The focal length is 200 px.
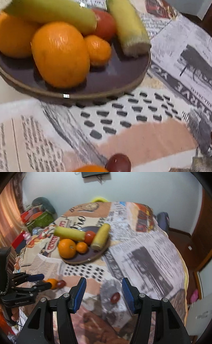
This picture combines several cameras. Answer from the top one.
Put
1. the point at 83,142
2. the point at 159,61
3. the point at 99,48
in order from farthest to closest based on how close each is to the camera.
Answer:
the point at 159,61 → the point at 99,48 → the point at 83,142

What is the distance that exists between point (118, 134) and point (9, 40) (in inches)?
5.53

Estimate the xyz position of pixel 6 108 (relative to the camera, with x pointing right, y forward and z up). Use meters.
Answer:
(-0.092, 0.164, -0.018)

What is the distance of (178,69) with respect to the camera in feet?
0.92

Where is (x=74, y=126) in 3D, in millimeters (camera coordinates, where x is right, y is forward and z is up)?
(-27, 168, -36)

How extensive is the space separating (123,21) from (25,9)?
129mm

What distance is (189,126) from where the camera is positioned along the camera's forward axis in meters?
0.21

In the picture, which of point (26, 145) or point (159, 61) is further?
point (159, 61)

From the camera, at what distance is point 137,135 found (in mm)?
177

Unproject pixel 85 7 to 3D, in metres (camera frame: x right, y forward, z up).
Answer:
(-0.021, 0.211, 0.090)

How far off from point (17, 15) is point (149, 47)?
0.499ft

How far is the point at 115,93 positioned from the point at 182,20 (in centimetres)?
32.4

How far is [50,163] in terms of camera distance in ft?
0.46

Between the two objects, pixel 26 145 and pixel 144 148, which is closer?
pixel 26 145

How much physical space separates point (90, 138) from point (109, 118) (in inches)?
1.17

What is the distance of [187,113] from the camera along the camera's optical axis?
8.84 inches

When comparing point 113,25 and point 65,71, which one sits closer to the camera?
point 65,71

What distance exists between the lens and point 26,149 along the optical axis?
5.60 inches

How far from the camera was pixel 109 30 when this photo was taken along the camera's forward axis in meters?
0.23

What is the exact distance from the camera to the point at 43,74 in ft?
0.53

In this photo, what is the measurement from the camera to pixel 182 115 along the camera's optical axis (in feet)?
0.72

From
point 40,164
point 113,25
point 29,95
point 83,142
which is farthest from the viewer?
point 113,25

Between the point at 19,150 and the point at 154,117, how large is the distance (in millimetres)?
134
